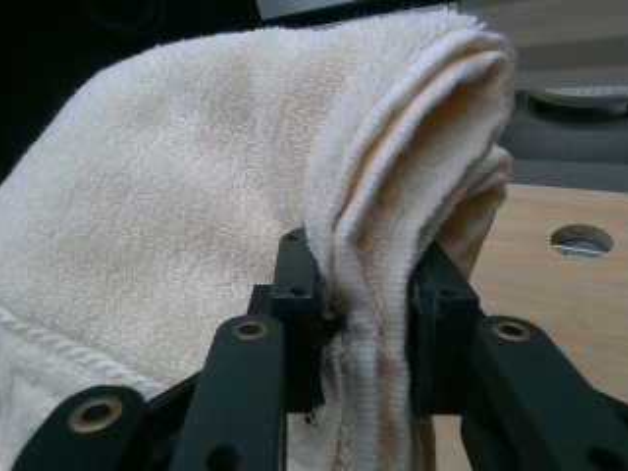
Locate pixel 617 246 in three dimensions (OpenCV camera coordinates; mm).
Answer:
(266, 10, 370)

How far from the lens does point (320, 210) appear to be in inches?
3.40

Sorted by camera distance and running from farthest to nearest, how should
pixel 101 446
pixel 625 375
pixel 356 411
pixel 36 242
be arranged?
pixel 625 375 → pixel 36 242 → pixel 356 411 → pixel 101 446

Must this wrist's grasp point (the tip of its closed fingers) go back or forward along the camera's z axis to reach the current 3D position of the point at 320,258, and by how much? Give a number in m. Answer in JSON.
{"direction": "back", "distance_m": 0.026}

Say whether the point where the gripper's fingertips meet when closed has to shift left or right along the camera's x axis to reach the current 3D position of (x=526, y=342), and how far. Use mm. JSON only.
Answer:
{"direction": "right", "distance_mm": 25}

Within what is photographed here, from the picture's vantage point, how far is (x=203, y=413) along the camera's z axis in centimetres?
5.4

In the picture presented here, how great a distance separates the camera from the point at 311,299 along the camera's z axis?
7.6 centimetres

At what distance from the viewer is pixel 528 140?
5.310ft

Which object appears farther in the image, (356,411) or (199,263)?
(199,263)

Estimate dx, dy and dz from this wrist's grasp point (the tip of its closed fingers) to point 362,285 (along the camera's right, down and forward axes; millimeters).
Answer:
(0, 3, -28)

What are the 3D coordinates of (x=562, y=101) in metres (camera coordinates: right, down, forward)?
(0.964, -0.522, 1.639)

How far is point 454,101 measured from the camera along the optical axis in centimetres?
8.6

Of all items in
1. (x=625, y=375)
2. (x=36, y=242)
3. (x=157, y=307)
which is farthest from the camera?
(x=625, y=375)

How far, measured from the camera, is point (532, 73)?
4.145 ft

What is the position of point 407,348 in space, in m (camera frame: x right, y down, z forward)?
(0.019, 0.023, 0.085)

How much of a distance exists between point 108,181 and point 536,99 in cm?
210.9

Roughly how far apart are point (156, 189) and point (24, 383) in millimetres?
63

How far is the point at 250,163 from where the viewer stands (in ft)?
0.388

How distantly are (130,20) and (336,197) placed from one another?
4.809 feet

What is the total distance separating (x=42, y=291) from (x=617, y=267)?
1.320ft

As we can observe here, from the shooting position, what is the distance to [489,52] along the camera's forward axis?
0.272 feet

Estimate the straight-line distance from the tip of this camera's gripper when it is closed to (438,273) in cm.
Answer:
3.3

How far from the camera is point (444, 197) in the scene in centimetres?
8.5

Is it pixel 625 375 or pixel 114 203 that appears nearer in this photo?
pixel 114 203

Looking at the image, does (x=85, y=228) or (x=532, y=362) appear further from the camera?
(x=85, y=228)

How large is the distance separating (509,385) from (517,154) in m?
1.708

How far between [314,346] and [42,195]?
0.402 feet
